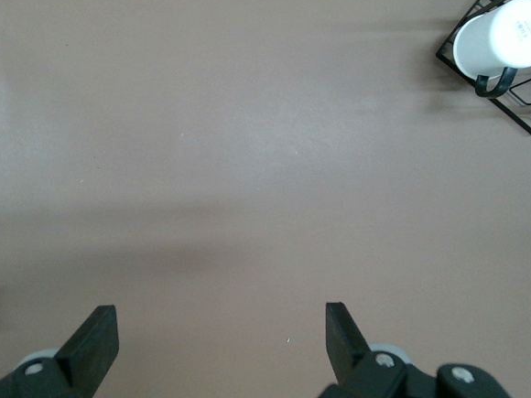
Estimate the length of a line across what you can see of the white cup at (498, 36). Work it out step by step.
Actual size ≈ 7.6 cm
Edges: (490, 11), (508, 67)
Size in pixels = √((508 - 490)² + (67 - 11)²) = 59 px
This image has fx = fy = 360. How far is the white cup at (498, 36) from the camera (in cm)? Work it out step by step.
Depth = focal length × actual size / size in pixels = 360 × 7.6 / 59 = 46.4 cm
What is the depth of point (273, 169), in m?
0.59
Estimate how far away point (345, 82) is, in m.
0.58
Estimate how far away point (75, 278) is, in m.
0.60
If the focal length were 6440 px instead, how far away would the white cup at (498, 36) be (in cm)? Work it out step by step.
Depth = focal length × actual size / size in pixels = 6440 × 7.6 / 59 = 829.6 cm
